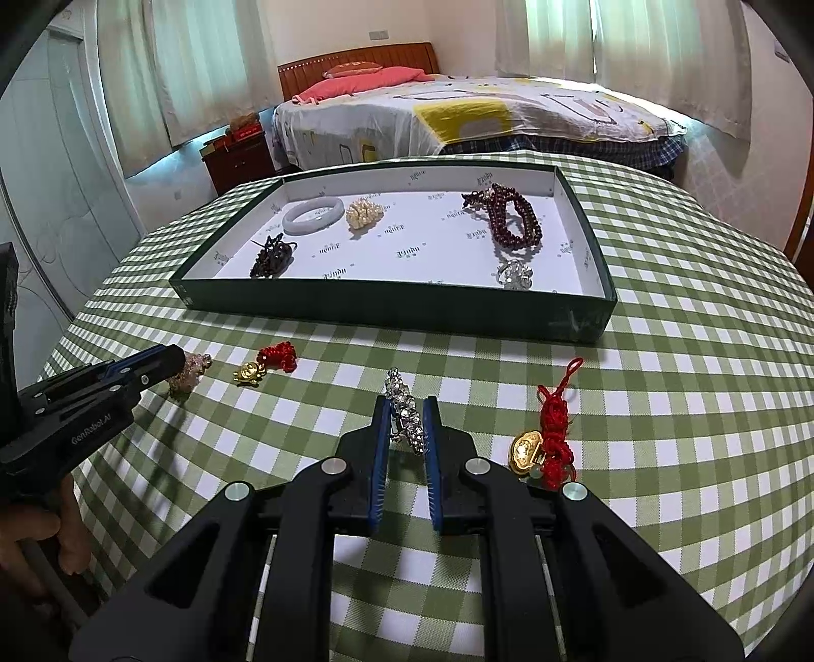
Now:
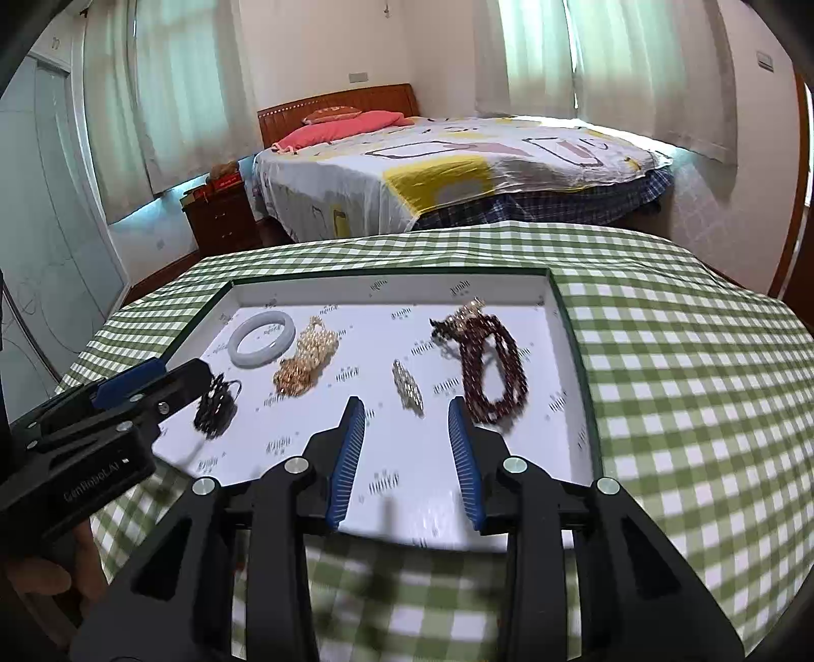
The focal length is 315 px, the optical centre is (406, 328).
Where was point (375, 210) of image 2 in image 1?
[405, 138]
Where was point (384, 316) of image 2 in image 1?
[422, 197]
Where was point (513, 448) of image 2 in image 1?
[533, 270]
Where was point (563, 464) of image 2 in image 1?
[573, 281]
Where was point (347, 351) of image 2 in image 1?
[391, 217]
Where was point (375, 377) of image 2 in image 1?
[417, 230]
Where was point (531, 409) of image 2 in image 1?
[546, 250]
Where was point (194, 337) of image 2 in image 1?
[244, 223]
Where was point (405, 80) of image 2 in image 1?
[425, 39]
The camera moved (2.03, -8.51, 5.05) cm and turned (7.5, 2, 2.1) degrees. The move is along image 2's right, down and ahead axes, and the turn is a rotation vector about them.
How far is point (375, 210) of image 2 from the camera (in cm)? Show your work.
In image 1: (405, 138)
Lens distortion: too large to triangulate
Depth by eye ~ 50.6 cm
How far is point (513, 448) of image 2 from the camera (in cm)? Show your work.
In image 1: (533, 270)
Lens distortion: too large to triangulate
Depth by eye ~ 16.3 cm
